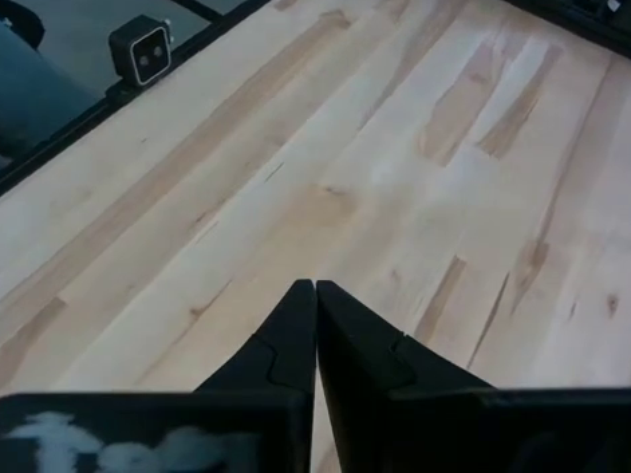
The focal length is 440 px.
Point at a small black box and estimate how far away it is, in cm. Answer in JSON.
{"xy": [141, 39], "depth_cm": 37.3}
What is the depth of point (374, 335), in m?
0.075
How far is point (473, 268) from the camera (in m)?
0.355
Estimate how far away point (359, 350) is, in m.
0.070
